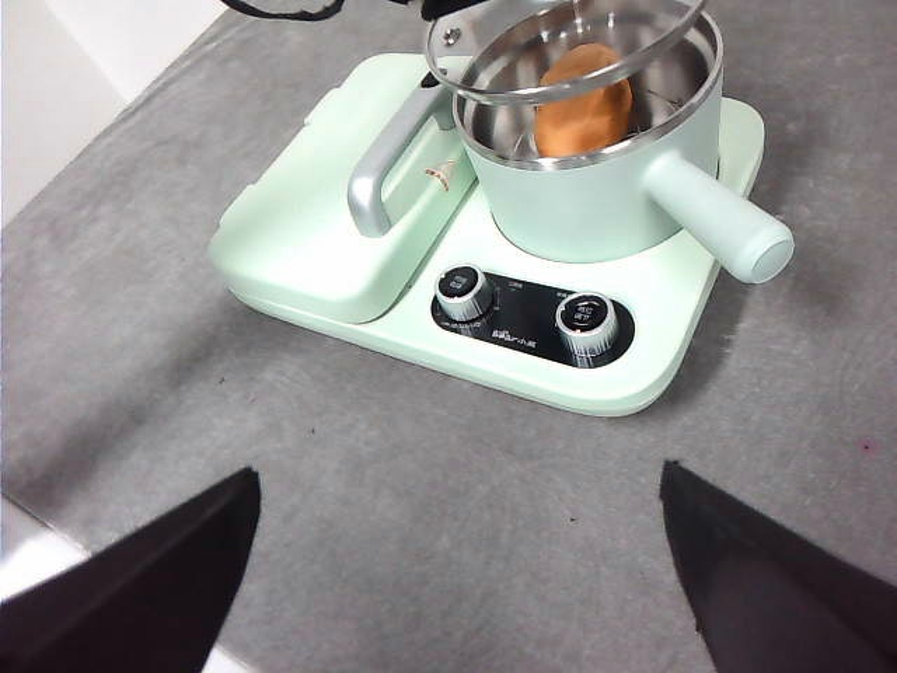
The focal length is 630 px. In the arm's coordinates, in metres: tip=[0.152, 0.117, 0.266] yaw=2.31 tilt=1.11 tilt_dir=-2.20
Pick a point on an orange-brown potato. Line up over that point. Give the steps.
Orange-brown potato: pixel (580, 125)
Spot straight below the gripper: below the image
Error right in the image: about 0.030 m
Error up in the image: about 0.269 m
Image right, in the arm's axes = (cos(yaw), sin(yaw)) = (cos(2.31), sin(2.31)) = (-0.674, 0.739)
Image up, in the arm's axes = (-sin(yaw), cos(yaw)) = (-0.739, -0.674)
Move = error right * image right + error up * image up = 0.030 * (-0.674, 0.739) + 0.269 * (-0.739, -0.674) = (-0.219, -0.159) m
New position = tip + move = (0.152, 0.117) + (-0.219, -0.159) = (-0.067, -0.042) m
Distance to move = sqrt((-0.219)^2 + (-0.159)^2) = 0.271 m
Already lined up (within 0.02 m)? 0.271 >= 0.02, so no
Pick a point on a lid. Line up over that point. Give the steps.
Lid: pixel (491, 49)
Spot straight below the gripper: below the image
Error right in the image: about -0.013 m
Error up in the image: about 0.334 m
Image right, in the arm's axes = (cos(yaw), sin(yaw)) = (cos(2.31), sin(2.31)) = (-0.674, 0.739)
Image up, in the arm's axes = (-sin(yaw), cos(yaw)) = (-0.739, -0.674)
Move = error right * image right + error up * image up = -0.013 * (-0.674, 0.739) + 0.334 * (-0.739, -0.674) = (-0.238, -0.235) m
New position = tip + move = (0.152, 0.117) + (-0.238, -0.235) = (-0.086, -0.118) m
Distance to move = sqrt((-0.238)^2 + (-0.235)^2) = 0.334 m
Already lined up (within 0.02 m)? 0.334 >= 0.02, so no
